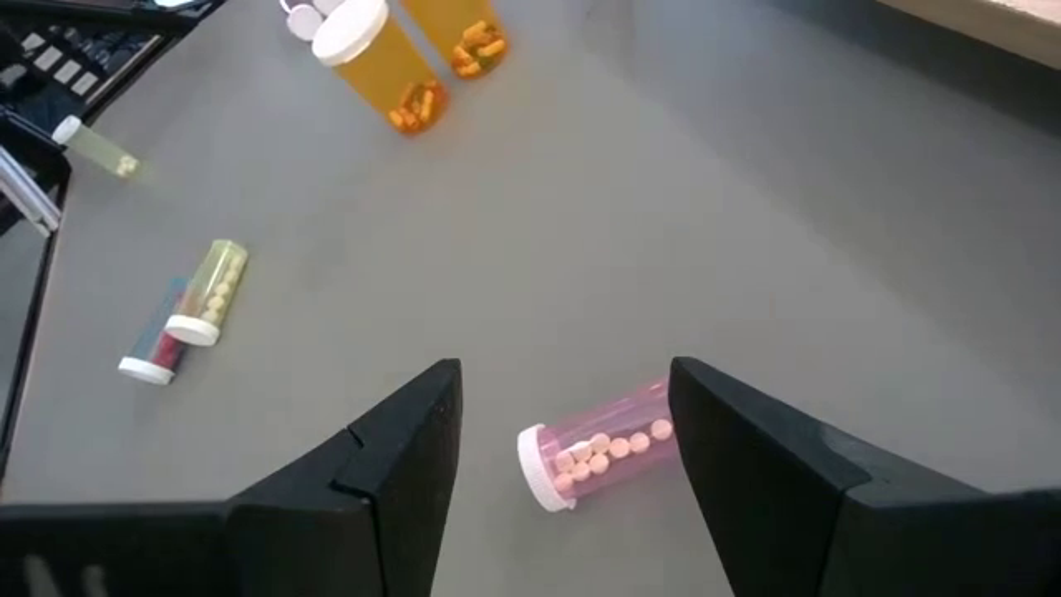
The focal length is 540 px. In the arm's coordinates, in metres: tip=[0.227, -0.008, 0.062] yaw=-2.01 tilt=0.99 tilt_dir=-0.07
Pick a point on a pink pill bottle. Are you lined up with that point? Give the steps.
Pink pill bottle: at (592, 448)
Where the gripper would land if lowered vertically: (686, 471)
Error right in the image ≈ -0.025 m
Error up in the image ≈ 0.006 m
Image right, in the arm's axes = (cos(yaw), sin(yaw)) = (cos(-2.01), sin(-2.01)) = (-0.425, -0.905)
Image up, in the arm's axes = (-sin(yaw), cos(yaw)) = (0.905, -0.425)
Move = error right × image right + error up × image up = -0.025 × (-0.425, -0.905) + 0.006 × (0.905, -0.425) = (0.016, 0.020) m
Target = tip + move = (0.227, -0.008) + (0.016, 0.020) = (0.243, 0.012) m
Length of the move = √(0.016² + 0.020²) = 0.026 m
Lined up (within 0.02 m)? 0.026 ≥ 0.02, so no
